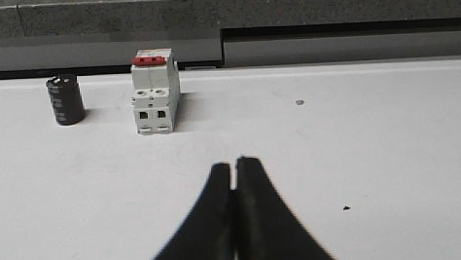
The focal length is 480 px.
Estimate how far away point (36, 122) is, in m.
0.51
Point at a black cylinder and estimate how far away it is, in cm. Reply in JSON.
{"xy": [63, 88], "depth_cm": 48.0}
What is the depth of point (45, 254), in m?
0.34
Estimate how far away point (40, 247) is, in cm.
34.9
